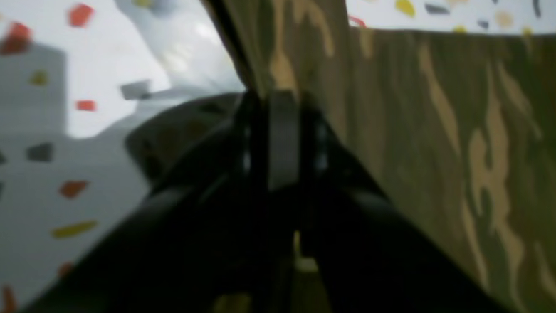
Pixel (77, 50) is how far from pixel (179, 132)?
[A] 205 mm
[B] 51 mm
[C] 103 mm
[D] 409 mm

[B]

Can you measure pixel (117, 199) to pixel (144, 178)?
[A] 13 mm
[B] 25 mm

[A]

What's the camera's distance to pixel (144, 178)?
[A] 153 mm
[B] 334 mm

[A]

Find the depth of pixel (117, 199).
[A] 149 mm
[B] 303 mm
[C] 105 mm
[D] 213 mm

[A]

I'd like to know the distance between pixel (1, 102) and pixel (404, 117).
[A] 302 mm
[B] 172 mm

[B]

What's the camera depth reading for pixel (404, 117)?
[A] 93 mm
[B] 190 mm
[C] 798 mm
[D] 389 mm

[B]

